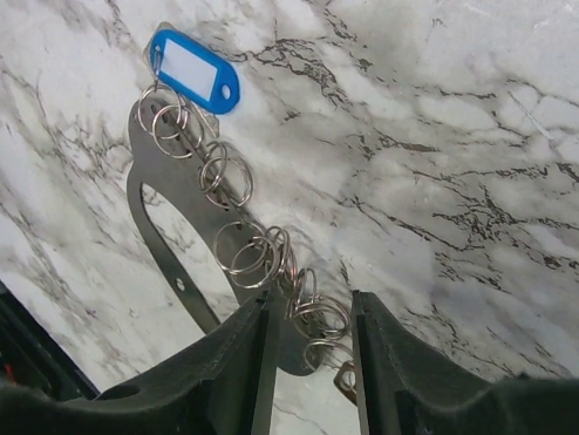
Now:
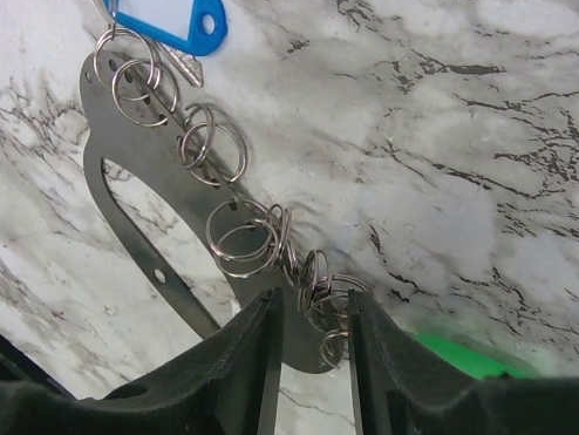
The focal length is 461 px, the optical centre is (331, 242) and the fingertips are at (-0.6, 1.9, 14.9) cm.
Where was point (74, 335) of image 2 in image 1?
[102, 333]
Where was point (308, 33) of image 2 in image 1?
[300, 107]
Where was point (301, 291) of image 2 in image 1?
[289, 300]
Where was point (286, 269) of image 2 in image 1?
[279, 280]
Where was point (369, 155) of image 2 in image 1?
[341, 204]
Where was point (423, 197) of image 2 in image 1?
[380, 242]
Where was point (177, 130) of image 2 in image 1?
[199, 163]
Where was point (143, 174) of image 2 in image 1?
[171, 197]
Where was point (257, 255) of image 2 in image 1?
[255, 266]
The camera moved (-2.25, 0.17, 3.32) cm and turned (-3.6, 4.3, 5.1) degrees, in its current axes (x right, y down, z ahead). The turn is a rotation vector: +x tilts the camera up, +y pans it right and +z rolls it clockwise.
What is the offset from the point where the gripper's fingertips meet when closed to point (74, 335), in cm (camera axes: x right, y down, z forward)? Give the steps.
In image 1: (102, 333)
Lens distortion: small
Without the rotation = (102, 333) rotated by (3.6, -4.3, -5.1) degrees = (68, 328)
Disparity in y = 328 − 335 = -7 px, too small to triangulate
Depth by eye ≈ 28.1 cm
Right of the camera ≈ -15.9 cm
Down from the camera ≈ 5.8 cm
From the fingertips = (right, down, depth) − fingertips = (-15.9, 5.8, 28.1) − (-0.6, 1.9, 14.9) = (-15.3, 3.9, 13.2) cm
Between the fingers? no
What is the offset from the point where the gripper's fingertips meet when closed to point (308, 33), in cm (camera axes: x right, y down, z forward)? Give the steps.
In image 1: (300, 107)
Lens distortion: small
Without the rotation = (300, 107) rotated by (3.6, -4.3, -5.1) degrees = (250, 79)
Disparity in x = 250 − 308 = -58 px
Pixels from centre = 250 − 331 = -81 px
Depth = (focal length × move right − pixels from centre × move ahead) ÷ disparity = (461 × (-2.25) − (-81) × 3.32) ÷ (-58) = (-1037.25 − (-268.92)) ÷ (-58) = -768.33 ÷ (-58) = 13.2 cm
Right of the camera = (x − centre x) × depth ÷ focal length = (308 − 331) × 13.2 ÷ 461 = -0.7 cm
Down from the camera = (y − centre y) × depth ÷ focal length = (33 − 242) × 13.2 ÷ 461 = -6.0 cm
From the fingertips = (right, down, depth) − fingertips = (-0.7, -6.0, 13.2) − (-0.6, 1.9, 14.9) = (-0.1, -7.9, -1.7) cm
Between the fingers? no
